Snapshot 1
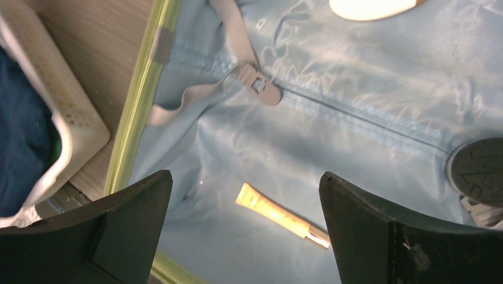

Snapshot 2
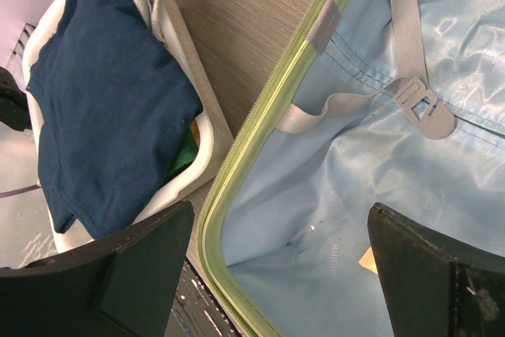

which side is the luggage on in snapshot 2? right
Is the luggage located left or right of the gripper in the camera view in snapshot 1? right
